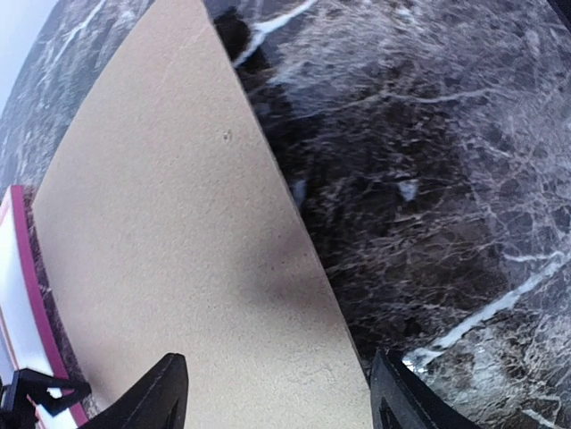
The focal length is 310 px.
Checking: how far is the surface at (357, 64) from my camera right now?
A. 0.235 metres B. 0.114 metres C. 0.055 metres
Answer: B. 0.114 metres
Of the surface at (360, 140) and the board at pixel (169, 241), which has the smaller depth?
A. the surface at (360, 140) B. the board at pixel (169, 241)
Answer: A. the surface at (360, 140)
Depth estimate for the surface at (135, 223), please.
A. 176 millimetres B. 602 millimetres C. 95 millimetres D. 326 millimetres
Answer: A. 176 millimetres
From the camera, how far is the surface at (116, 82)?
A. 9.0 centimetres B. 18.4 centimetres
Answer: B. 18.4 centimetres
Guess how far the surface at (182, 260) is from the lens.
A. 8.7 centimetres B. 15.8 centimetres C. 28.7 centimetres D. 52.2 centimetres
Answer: B. 15.8 centimetres
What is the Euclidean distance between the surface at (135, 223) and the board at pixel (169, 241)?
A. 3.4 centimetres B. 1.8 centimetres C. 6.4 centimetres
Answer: A. 3.4 centimetres
